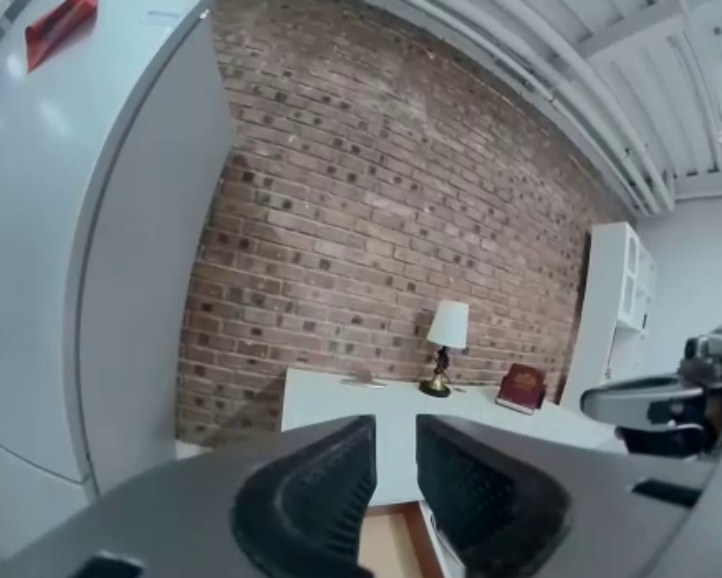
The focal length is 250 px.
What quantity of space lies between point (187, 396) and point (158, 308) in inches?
17.63

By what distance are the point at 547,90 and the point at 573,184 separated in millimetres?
679

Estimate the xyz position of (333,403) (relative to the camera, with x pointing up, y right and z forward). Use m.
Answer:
(-0.338, -0.085, 0.701)

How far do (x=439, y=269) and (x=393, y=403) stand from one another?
0.58 meters

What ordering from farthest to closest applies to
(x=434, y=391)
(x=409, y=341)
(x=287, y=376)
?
(x=409, y=341), (x=434, y=391), (x=287, y=376)

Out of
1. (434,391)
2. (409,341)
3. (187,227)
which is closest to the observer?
(187,227)

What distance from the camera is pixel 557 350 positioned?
131.6 centimetres

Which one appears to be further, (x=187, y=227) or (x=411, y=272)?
(x=411, y=272)

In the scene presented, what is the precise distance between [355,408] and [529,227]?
1276 mm

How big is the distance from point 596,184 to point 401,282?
6.420 feet

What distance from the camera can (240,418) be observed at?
2.784ft

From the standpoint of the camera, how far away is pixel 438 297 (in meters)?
1.04

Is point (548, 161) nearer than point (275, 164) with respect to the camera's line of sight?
No

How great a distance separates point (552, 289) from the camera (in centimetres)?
126.1

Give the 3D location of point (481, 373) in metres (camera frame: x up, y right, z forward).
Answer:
(-0.435, 0.603, 1.136)

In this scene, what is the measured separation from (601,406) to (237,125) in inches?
45.81

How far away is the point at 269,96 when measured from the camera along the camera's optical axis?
80.5cm

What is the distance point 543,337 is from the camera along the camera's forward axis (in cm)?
126.3

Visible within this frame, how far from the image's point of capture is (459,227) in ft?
3.45

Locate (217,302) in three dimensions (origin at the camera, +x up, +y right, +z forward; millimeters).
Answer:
(-46, -498, 815)

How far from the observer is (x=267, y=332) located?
0.87 metres

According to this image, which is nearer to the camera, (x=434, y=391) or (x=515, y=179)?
(x=434, y=391)

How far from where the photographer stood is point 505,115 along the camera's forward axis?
3.636ft
